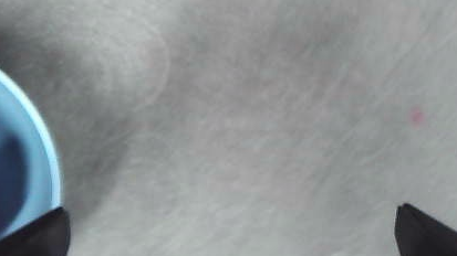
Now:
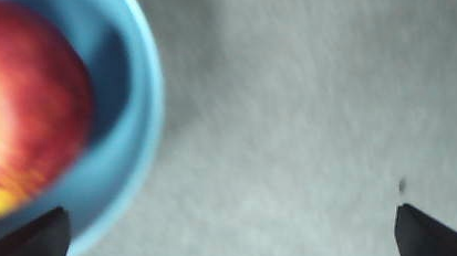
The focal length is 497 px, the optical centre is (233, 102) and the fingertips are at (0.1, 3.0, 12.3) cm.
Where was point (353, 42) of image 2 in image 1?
[218, 152]
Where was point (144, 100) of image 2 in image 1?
[42, 196]
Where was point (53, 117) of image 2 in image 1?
out of view
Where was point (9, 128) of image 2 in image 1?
out of view
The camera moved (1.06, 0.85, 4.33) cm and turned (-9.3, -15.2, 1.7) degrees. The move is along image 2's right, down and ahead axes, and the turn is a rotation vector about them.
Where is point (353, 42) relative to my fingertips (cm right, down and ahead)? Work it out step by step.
Same point in image 1: (218, 152)
Lens distortion: small
Corrected for the turn = (218, 152) rotated by (9.3, 15.2, -1.7) degrees = (352, 69)
Shift in y = 69 − 42 = 27 px
Pixels from centre = 69 − 102 = -33 px
Depth = (focal length × move down − pixels from centre × move ahead) / shift = (497 × 0.85 − (-33) × 4.33) / 27 = (422.45 − (-142.89)) / 27 = 565.34 / 27 = 20.9 cm
Right of the camera = (x − centre x) × depth / focal length = (353 − 233) × 20.9 / 497 = 5.0 cm
Down from the camera = (y − centre y) × depth / focal length = (42 − 102) × 20.9 / 497 = -2.5 cm
Offset = (right, down, depth) − fingertips = (5.0, -2.5, 20.9) − (0.1, 3.0, 12.3) = (4.9, -5.5, 8.6) cm
If I closed now, would that point be between the fingertips? no
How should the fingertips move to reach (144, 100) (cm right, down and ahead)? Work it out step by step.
Same point in image 1: (42, 196)
Lens distortion: small
Corrected for the turn = (42, 196) rotated by (9.3, 15.2, -1.7) degrees = (186, 114)
Shift in x = 186 − 144 = 42 px
Pixels from centre = 186 − 233 = -47 px
Depth = (focal length × move right − pixels from centre × move ahead) / shift = (497 × 1.06 − (-47) × 4.33) / 42 = (526.82 − (-203.51)) / 42 = 730.33 / 42 = 17.4 cm
Right of the camera = (x − centre x) × depth / focal length = (144 − 233) × 17.4 / 497 = -3.1 cm
Down from the camera = (y − centre y) × depth / focal length = (100 − 102) × 17.4 / 497 = -0.1 cm
Offset = (right, down, depth) − fingertips = (-3.1, -0.1, 17.4) − (0.1, 3.0, 12.3) = (-3.2, -3.1, 5.1) cm
If I closed now, would that point be between the fingertips? no
